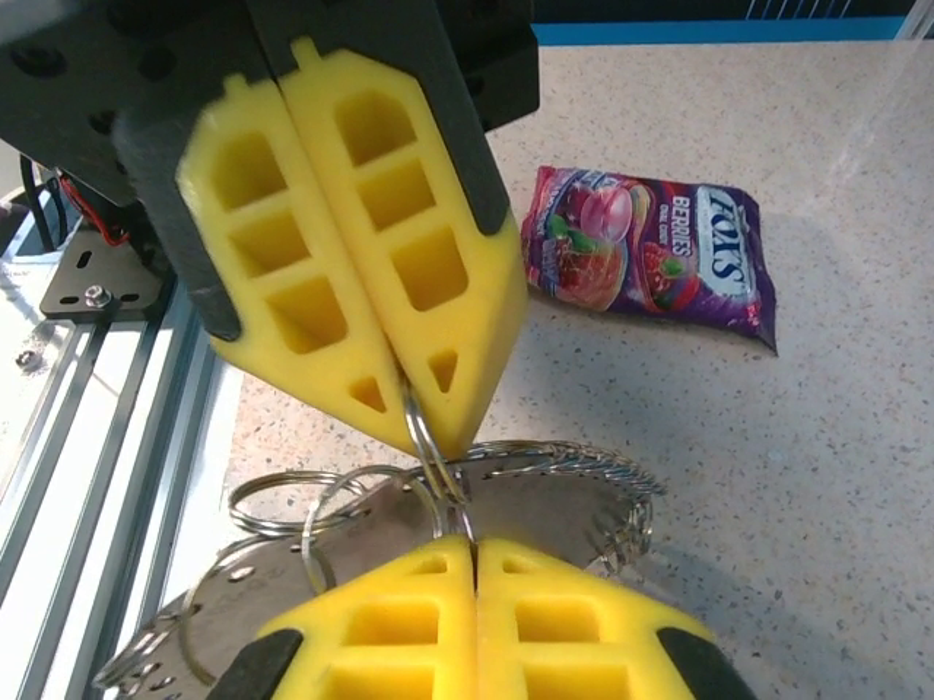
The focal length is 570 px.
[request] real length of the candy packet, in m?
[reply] About 0.156 metres.
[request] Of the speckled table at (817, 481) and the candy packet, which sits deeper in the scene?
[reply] The candy packet.
